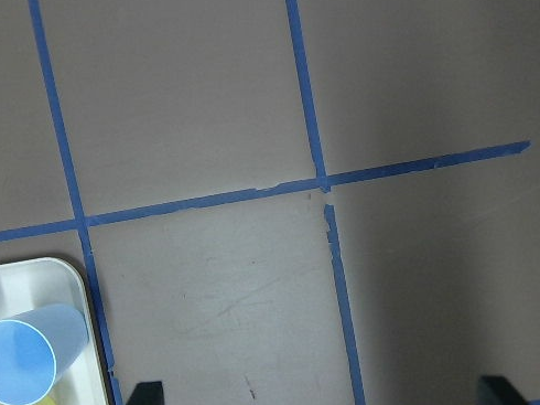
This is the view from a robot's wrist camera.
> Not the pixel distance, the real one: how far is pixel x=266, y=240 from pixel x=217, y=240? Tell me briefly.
1.8 inches or so.
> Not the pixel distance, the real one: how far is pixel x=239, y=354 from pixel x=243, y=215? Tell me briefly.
5.4 inches or so.
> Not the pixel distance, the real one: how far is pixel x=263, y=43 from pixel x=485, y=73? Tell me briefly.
7.8 inches or so.
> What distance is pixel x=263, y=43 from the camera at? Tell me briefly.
About 18.3 inches.
